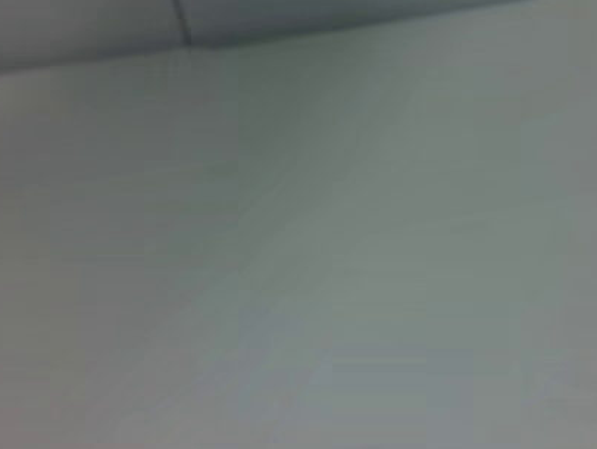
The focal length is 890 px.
Question: What depth would a depth sensor at the camera report for point (x=241, y=361)? [cm] Don't use digits.
Answer: forty-four centimetres

Question: Does point (x=565, y=102) fall at a range of less than 20 centimetres from the camera? Return a boolean.
Answer: false

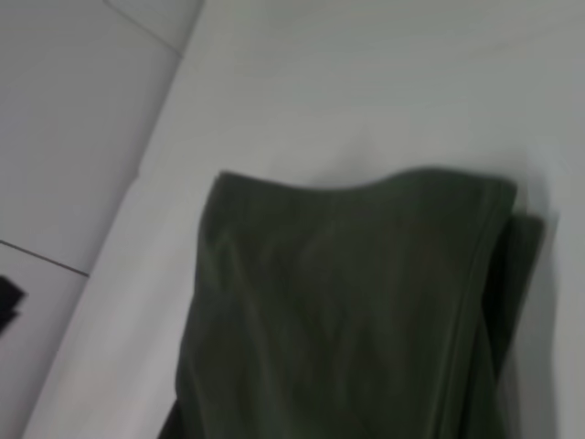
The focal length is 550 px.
Question: What depth would a depth sensor at the camera report for point (x=131, y=398)? [cm] Don't use digits.
Answer: fifty-four centimetres

Question: Does point (x=435, y=171) fall at a range of less than 20 centimetres from the camera? Return a boolean.
Answer: false

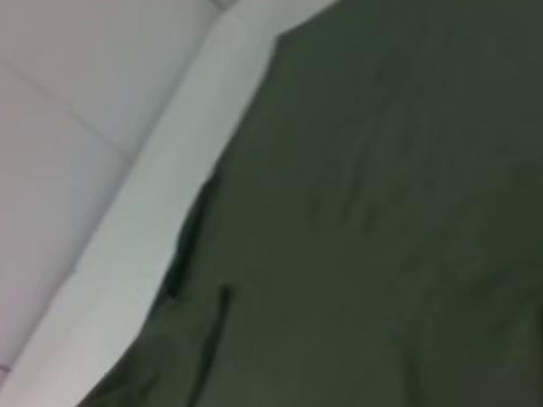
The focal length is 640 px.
Question: What depth would a depth sensor at the camera report for point (x=506, y=1)? [cm] Don't use digits.
Answer: forty-eight centimetres

Question: Does point (x=540, y=247) fall at a range of less than 80 centimetres from the camera? Return a boolean.
Answer: true

